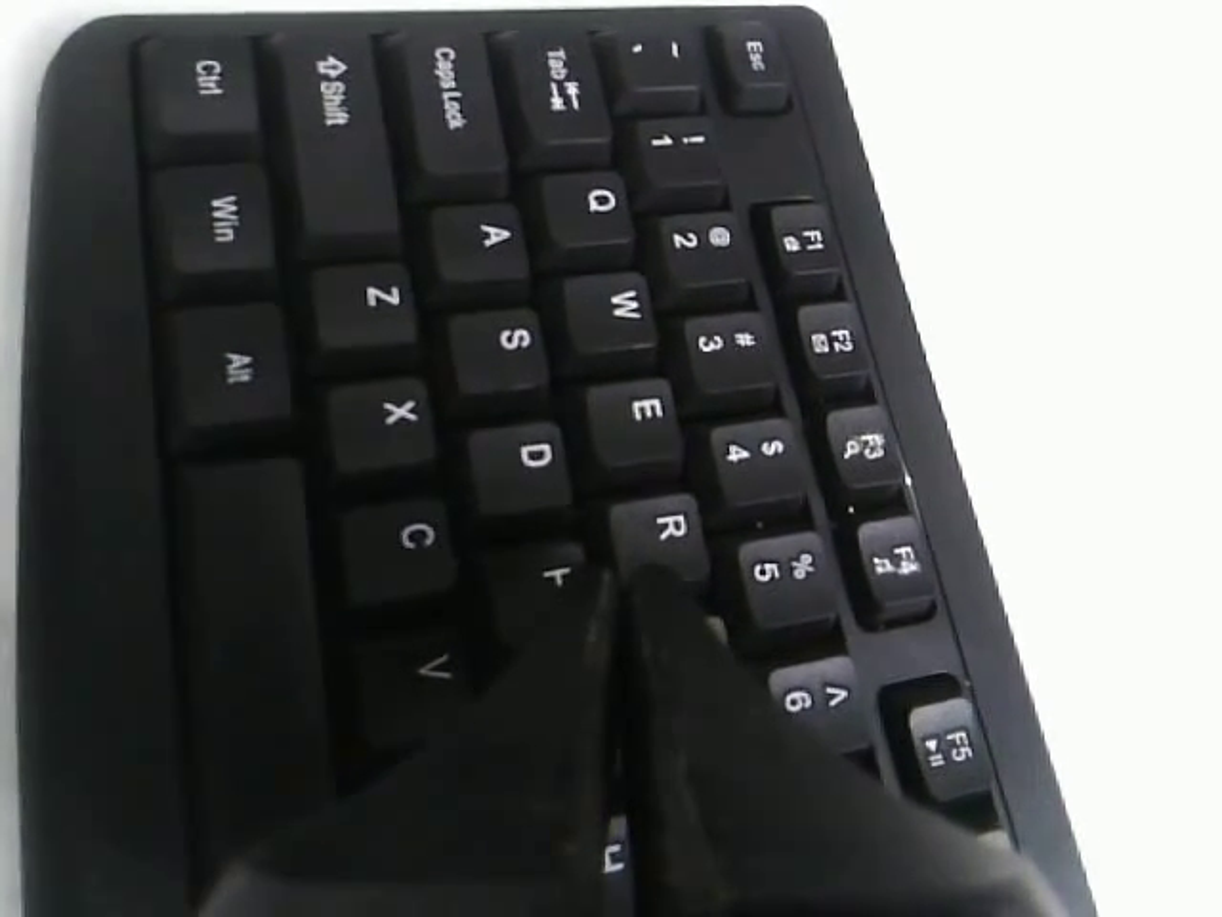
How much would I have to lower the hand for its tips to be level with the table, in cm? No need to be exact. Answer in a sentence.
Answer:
I'd estimate 3 cm.
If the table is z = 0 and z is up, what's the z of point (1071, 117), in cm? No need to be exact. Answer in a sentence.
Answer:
Its height is 0 cm.
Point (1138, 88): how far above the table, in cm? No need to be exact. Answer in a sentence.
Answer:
It's 0 cm up.
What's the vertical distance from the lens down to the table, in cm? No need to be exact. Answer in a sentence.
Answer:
It's 15 cm up.
